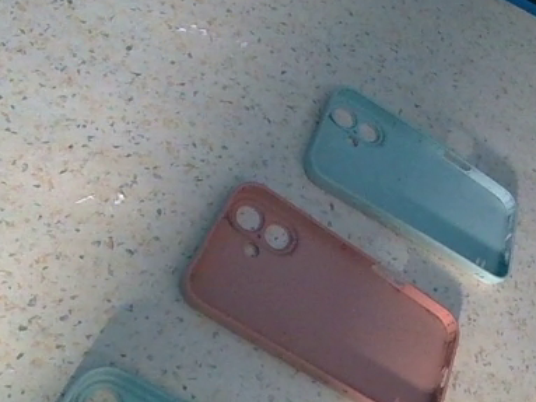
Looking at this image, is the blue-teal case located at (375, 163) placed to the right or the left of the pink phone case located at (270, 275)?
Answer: right
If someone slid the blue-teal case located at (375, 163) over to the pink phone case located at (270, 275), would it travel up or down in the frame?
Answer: down
